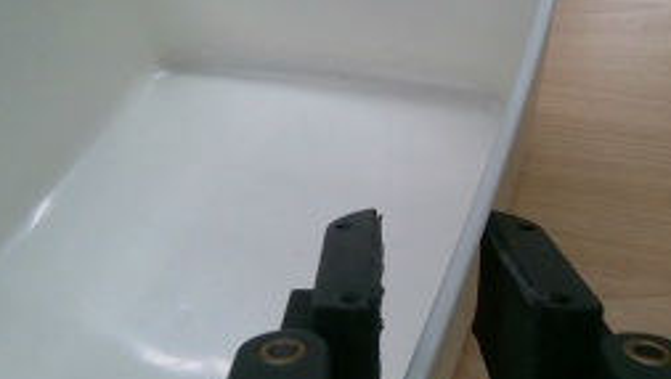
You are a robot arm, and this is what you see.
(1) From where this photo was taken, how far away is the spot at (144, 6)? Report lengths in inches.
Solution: 10.5 inches.
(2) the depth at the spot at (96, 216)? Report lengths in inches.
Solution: 9.0 inches.
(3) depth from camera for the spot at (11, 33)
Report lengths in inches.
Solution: 8.7 inches.
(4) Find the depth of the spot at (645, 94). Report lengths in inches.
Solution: 8.5 inches.
